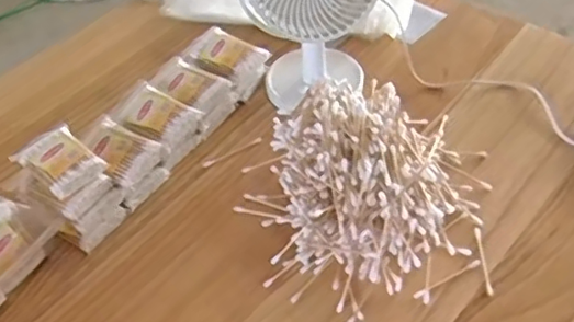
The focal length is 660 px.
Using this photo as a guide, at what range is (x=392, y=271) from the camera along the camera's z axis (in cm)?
58.4

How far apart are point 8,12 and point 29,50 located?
8.71 inches

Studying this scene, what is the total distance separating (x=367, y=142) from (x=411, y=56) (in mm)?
242

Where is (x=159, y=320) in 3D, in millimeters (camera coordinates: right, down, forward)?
(-111, 139, 578)

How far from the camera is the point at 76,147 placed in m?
0.64

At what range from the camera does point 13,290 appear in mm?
616

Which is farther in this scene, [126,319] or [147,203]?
[147,203]

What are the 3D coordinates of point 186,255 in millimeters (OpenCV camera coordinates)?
(-95, 90, 623)

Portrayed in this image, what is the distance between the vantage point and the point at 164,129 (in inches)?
26.57

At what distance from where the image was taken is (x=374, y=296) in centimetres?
58.6

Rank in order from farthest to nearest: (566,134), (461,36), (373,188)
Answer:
1. (461,36)
2. (566,134)
3. (373,188)

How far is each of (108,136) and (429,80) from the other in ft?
1.25

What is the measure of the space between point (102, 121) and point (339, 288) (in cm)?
30.2

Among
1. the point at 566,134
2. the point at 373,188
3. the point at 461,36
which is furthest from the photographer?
the point at 461,36

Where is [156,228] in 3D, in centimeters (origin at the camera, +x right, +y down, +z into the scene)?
(-12.9, 6.6, 64.9)

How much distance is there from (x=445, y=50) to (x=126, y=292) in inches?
18.95

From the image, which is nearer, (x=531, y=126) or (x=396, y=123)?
(x=396, y=123)

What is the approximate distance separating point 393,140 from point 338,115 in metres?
0.06

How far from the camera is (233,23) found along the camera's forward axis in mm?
863

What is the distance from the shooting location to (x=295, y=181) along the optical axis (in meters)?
0.63

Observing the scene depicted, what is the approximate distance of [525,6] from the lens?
6.235 feet

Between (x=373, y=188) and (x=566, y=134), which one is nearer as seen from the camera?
(x=373, y=188)

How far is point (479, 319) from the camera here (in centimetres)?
56.5
